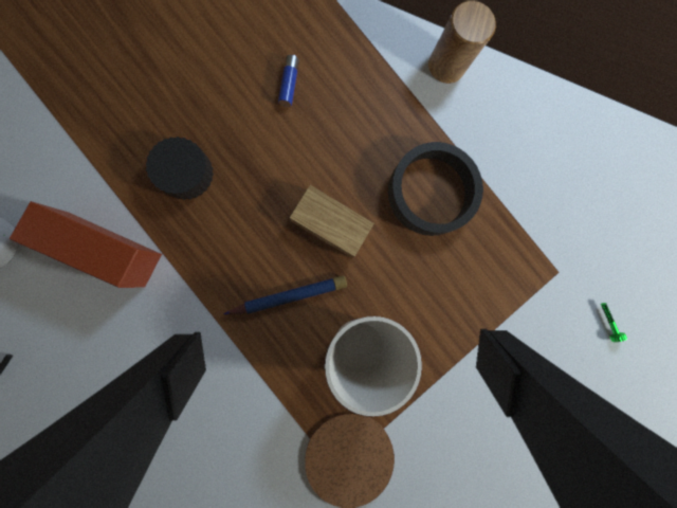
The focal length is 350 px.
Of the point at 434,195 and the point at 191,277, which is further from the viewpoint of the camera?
the point at 434,195

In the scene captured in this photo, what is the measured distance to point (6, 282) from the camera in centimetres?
33.6

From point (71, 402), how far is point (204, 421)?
12.6 centimetres

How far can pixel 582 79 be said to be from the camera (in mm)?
702

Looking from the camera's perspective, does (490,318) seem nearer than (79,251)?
No

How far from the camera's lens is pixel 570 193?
1.273 feet

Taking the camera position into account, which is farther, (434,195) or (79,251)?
(434,195)

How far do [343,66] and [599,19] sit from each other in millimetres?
504

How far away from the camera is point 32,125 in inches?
13.79

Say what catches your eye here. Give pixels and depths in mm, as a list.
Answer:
- cap (179, 168): 332 mm
- battery (288, 80): 359 mm
- block (331, 221): 342 mm
- marker (290, 295): 343 mm
- cup (372, 365): 352 mm
- coaster (349, 460): 342 mm

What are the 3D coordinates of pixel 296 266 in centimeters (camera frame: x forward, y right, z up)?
(35.8, -4.3, -1.3)

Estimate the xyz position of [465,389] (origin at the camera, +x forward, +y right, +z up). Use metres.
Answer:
(0.361, 0.132, -0.141)

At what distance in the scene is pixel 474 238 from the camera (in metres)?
0.375

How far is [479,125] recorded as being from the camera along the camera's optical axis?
387 millimetres

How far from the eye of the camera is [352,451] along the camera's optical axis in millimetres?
343

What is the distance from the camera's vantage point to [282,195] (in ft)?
1.192

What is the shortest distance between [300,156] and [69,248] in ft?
0.738

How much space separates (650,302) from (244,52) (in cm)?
51.9
